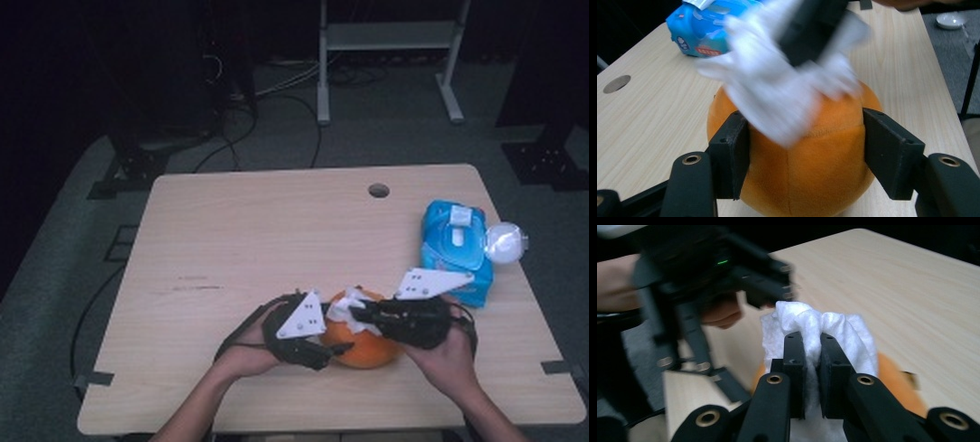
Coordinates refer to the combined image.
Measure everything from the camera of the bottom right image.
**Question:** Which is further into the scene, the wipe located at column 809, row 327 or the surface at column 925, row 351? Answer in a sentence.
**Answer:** That's the surface at column 925, row 351.

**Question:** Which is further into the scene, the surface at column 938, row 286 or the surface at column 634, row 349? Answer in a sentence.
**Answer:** That's the surface at column 634, row 349.

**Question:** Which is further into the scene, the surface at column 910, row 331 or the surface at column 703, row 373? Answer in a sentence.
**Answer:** That's the surface at column 910, row 331.

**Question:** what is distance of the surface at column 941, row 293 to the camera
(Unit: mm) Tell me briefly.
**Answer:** Depth: 339 mm.

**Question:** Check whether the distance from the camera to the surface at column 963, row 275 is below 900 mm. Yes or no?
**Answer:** yes

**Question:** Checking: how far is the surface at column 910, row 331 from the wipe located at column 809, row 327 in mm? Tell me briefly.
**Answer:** Estimated: 246 mm.

